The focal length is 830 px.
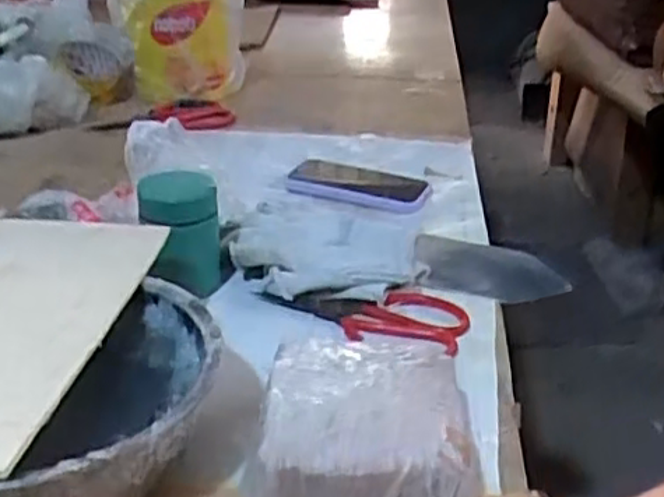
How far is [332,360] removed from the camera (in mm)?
524

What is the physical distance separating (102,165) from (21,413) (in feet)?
2.047

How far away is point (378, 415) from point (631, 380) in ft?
4.701

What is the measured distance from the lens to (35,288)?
561 millimetres

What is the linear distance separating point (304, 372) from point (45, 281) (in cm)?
19.2

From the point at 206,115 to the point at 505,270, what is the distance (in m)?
0.570

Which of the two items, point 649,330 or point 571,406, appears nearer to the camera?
point 571,406

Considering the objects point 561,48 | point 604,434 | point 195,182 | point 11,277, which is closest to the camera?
point 11,277

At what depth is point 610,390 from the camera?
1.720 metres

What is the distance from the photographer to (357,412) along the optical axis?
464 millimetres

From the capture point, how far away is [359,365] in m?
0.515

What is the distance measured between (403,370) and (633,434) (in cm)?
133.3

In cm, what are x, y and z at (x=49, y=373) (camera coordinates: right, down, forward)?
(-15.2, 6.8, 45.3)

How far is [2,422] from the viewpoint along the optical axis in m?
0.413

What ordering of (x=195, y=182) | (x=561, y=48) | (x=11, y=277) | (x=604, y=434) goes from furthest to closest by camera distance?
(x=561, y=48)
(x=604, y=434)
(x=195, y=182)
(x=11, y=277)

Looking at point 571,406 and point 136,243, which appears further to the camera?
point 571,406

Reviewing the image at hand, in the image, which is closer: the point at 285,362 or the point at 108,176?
the point at 285,362

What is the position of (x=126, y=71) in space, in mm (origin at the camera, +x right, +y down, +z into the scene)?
(-308, -264, 1288)

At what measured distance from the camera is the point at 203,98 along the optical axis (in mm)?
1214

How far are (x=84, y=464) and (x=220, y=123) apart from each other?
0.800 metres

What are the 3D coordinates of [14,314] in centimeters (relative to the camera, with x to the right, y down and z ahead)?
(-19.8, 4.2, 52.8)

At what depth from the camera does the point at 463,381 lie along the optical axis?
61.1cm

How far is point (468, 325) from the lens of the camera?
66.1 centimetres
